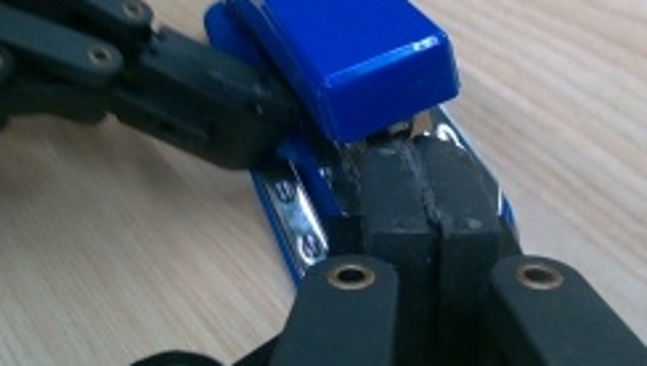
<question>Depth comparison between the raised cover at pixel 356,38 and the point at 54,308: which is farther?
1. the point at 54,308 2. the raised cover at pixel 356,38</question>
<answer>1</answer>
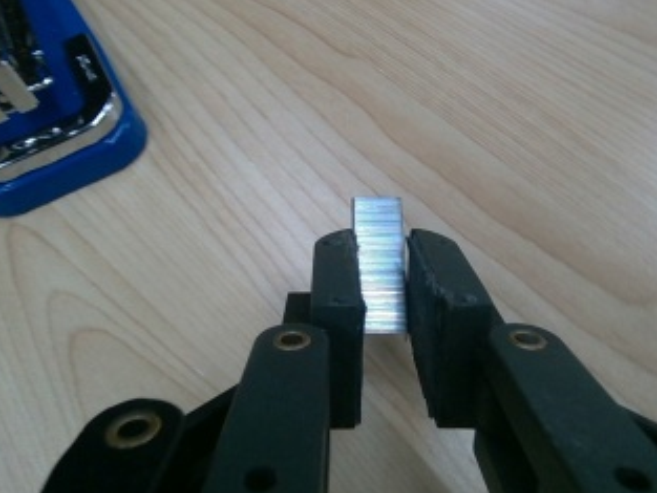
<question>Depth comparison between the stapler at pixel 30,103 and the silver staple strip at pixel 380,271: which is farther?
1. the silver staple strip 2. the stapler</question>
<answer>2</answer>
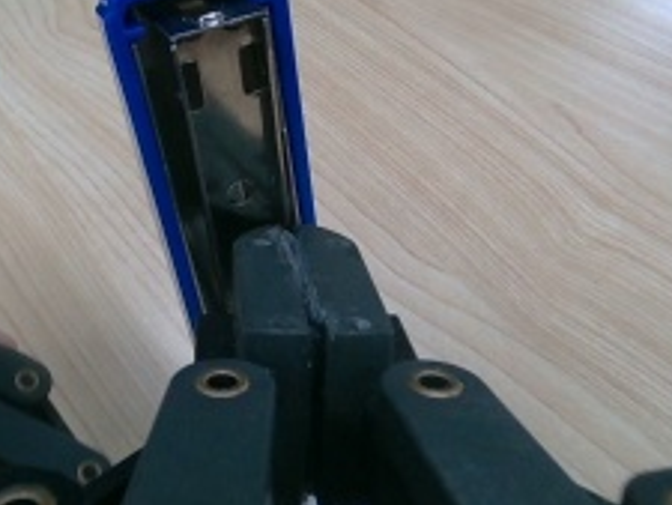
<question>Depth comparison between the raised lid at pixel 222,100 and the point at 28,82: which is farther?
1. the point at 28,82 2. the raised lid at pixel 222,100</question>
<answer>1</answer>
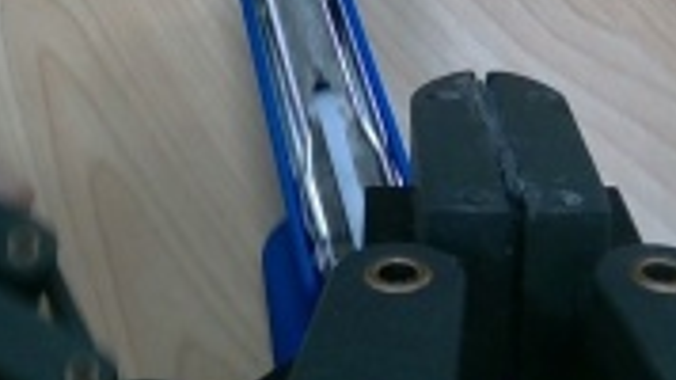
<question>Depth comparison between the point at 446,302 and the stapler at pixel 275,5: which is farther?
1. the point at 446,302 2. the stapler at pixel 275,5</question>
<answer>2</answer>
